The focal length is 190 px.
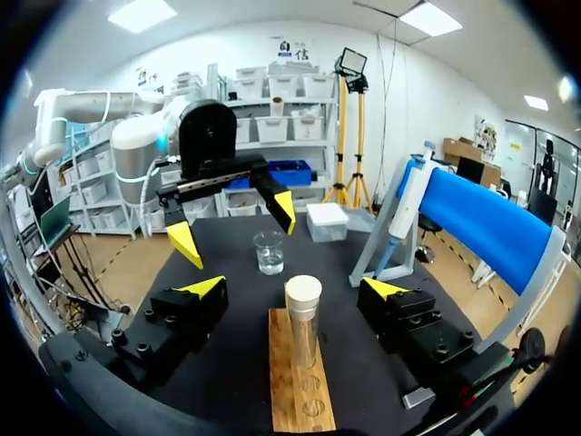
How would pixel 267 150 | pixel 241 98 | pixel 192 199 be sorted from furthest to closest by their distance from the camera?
pixel 267 150 > pixel 241 98 > pixel 192 199

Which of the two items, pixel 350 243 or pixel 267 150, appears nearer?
pixel 350 243

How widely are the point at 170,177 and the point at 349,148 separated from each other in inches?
83.27

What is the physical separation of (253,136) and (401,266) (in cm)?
177.2

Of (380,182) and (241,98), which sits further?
(380,182)

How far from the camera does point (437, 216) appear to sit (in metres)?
0.201

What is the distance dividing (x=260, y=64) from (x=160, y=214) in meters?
2.101

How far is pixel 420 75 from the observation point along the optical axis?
1865 millimetres

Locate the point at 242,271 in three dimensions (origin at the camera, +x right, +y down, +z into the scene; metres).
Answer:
(-0.124, 0.140, 0.433)

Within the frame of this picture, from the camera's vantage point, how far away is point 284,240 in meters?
0.555

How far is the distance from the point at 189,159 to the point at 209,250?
388 millimetres

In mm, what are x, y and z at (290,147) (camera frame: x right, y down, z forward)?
(-43, -789, 2240)

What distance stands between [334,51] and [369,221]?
2.355 metres

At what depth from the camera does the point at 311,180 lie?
193.4 centimetres

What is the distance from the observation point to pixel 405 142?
2300 millimetres

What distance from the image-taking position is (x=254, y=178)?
0.216m

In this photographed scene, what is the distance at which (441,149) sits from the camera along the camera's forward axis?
7.766 feet

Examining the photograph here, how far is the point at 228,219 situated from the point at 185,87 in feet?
5.452

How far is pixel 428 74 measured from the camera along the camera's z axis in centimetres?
184.7

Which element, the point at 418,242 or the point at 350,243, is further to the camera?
the point at 418,242

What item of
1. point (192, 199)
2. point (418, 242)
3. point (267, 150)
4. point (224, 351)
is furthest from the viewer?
point (267, 150)

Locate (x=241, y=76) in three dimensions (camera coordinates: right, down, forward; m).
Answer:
(-0.506, -1.306, 1.458)

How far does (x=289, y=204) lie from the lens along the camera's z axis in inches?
7.31
